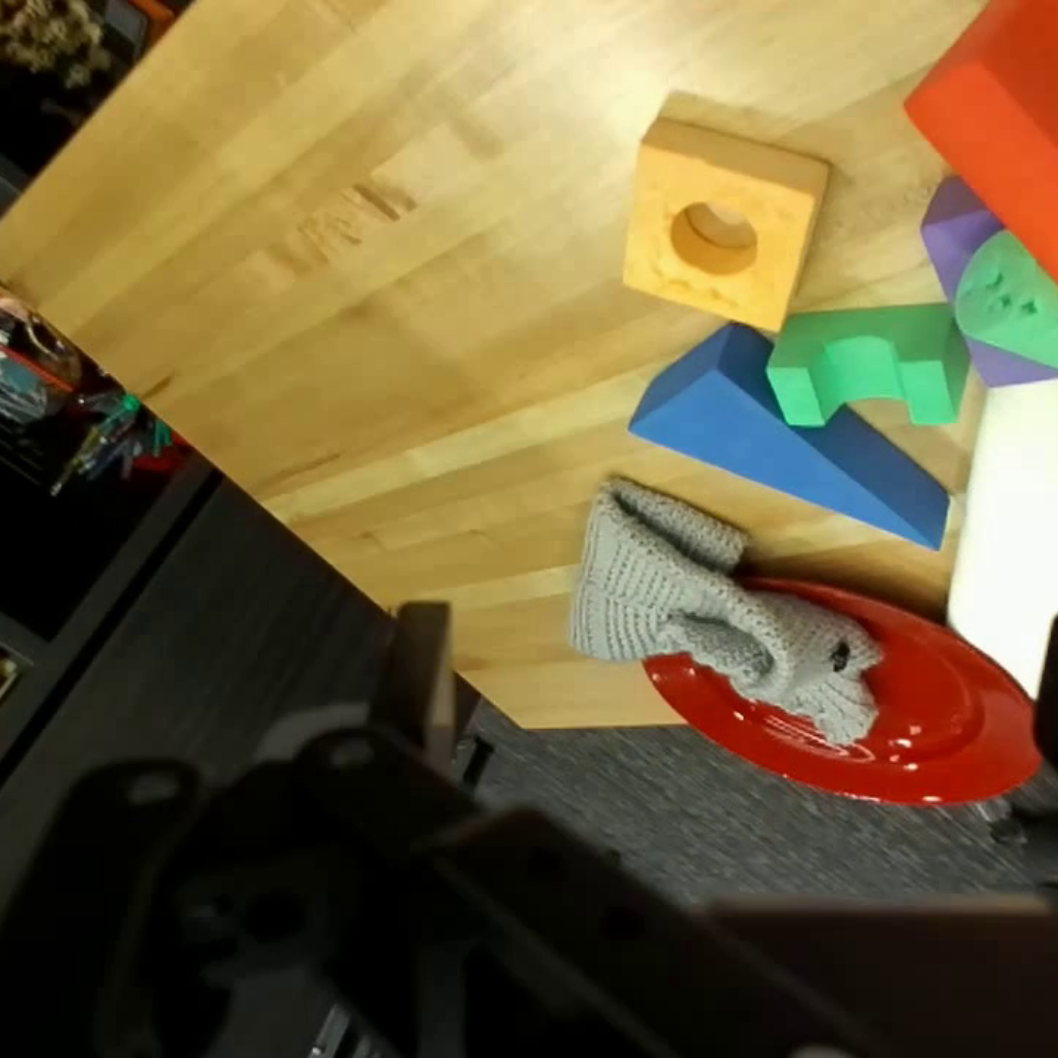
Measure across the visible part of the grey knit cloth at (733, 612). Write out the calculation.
Real size ≈ 19.2 cm
Endpoints: (581, 558), (873, 663)
Size in the image = √((873 − 581)² + (663 − 558)²) = 310 px
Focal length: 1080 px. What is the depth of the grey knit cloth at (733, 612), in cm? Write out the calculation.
Depth = focal length × real size / size in the image = 1080 × 19.2 / 310 = 66.9 cm
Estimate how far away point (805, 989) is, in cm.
7.7
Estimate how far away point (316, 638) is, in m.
1.230
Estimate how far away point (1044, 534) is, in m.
0.516
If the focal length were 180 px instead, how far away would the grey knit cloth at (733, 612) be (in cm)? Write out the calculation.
Depth = focal length × real size / size in the image = 180 × 19.2 / 310 = 11.1 cm
